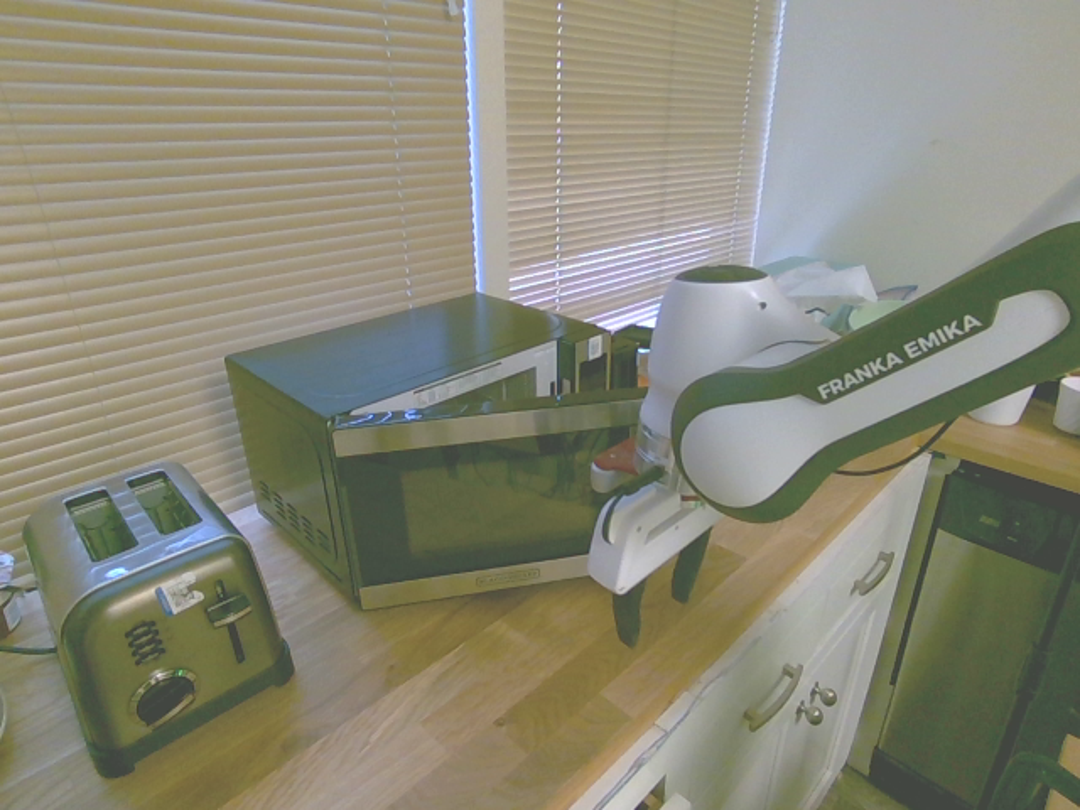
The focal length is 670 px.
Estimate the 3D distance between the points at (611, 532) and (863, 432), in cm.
22.0
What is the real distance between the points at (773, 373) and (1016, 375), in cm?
11.4
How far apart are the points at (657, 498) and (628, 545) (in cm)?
4.6
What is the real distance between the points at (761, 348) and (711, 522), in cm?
20.5
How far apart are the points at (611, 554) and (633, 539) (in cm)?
2.2
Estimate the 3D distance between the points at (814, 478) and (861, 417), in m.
0.045
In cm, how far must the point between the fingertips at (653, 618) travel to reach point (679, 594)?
4.0
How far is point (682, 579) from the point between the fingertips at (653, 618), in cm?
4.8
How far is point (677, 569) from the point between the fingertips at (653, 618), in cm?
5.4
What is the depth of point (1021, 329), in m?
0.309
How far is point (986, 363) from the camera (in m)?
0.319
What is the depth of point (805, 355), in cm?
44.1
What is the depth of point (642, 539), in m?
0.534
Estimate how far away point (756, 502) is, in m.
0.398
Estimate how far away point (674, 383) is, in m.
0.510
